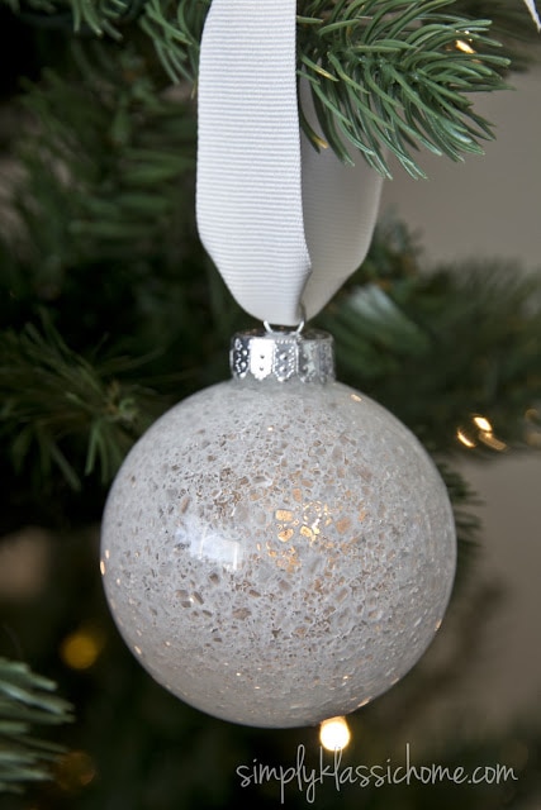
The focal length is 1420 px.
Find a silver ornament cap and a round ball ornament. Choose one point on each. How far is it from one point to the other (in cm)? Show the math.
Silver ornament cap: pixel (283, 356), depth ≈ 33.2 cm
Round ball ornament: pixel (276, 541), depth ≈ 30.4 cm
Gap across the image ≈ 4.1 cm
Depth gap = 33.2 - 30.4 = 2.8 cm
Straight-line distance = √(gap across the image² + depth gap²) = √(4.1² + 2.8²) = 5.0 cm
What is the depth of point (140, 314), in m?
0.431
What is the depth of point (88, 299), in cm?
41.8
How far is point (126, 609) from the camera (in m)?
0.326
